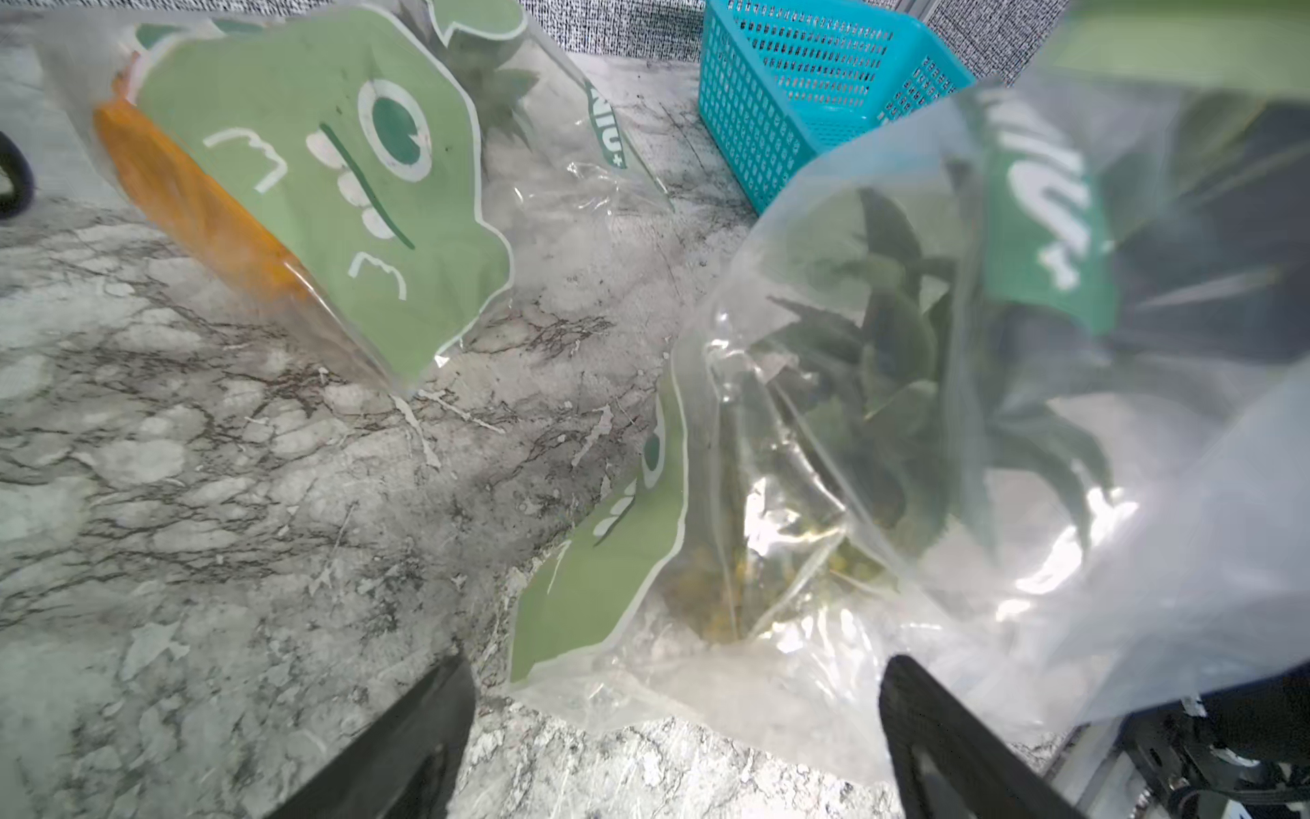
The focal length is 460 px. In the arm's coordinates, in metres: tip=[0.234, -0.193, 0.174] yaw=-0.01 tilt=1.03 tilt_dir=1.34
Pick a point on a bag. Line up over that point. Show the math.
Bag: pixel (348, 149)
Spot straight below the gripper: (561, 689)
Error right in the image ~ -0.138 m
Error up in the image ~ 0.211 m
Image right, in the arm's axes = (cos(yaw), sin(yaw)) = (cos(-0.01), sin(-0.01)) = (1.000, -0.010)
Image up, in the arm's axes = (-sin(yaw), cos(yaw)) = (0.010, 1.000)
Move = error right * image right + error up * image up = -0.138 * (1.000, -0.010) + 0.211 * (0.010, 1.000) = (-0.136, 0.212) m
Goal = tip + move = (0.234, -0.193) + (-0.136, 0.212) = (0.098, 0.019) m
Distance to move = sqrt((-0.136)**2 + 0.212**2) = 0.252 m
Lined up before moving (within 0.02 m)? 0.252 >= 0.02, so no
